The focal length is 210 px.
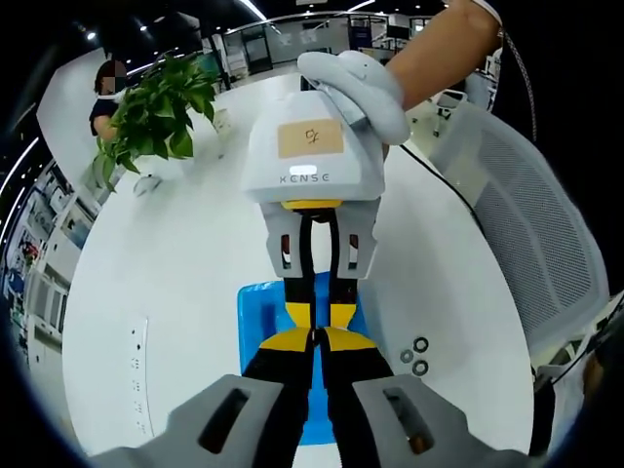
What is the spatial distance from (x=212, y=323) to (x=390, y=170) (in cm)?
39.6

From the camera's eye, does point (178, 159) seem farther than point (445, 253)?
Yes

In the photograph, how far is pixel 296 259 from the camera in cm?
15.5

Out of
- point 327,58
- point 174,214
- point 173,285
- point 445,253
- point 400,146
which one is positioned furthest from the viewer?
point 400,146

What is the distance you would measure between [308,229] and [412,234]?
0.187 metres

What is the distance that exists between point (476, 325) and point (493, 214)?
0.218m

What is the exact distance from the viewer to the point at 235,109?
0.757 m

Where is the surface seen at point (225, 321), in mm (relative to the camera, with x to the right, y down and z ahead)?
(-120, 114, 234)

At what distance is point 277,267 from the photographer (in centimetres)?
15.8

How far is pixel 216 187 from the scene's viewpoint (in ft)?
1.328

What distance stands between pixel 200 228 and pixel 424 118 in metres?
2.620

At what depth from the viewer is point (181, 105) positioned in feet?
1.066

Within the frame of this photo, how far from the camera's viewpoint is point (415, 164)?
37.0 cm

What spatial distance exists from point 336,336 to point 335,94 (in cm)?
11.6

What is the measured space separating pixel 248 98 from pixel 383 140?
107.0cm

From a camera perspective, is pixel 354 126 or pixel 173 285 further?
pixel 173 285

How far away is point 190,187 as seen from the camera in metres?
0.426

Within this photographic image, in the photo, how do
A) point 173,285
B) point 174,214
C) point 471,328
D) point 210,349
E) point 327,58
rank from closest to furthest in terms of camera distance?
point 327,58, point 471,328, point 210,349, point 173,285, point 174,214

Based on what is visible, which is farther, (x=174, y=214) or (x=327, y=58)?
(x=174, y=214)

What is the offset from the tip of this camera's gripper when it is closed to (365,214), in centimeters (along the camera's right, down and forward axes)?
(3.0, -7.2, 2.6)

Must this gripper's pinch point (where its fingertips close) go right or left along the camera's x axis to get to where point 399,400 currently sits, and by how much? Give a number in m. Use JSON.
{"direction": "right", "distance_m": 0.022}

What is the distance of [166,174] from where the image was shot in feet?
1.531

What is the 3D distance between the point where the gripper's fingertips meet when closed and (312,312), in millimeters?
47

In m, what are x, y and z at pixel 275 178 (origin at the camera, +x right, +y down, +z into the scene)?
(-0.016, -0.021, 0.076)

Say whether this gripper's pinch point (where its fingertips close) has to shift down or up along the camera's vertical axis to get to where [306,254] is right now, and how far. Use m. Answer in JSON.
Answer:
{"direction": "up", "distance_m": 0.042}

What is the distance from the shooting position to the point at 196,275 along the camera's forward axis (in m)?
0.280

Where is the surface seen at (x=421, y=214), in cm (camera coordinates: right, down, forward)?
(16.6, -3.2, 29.7)
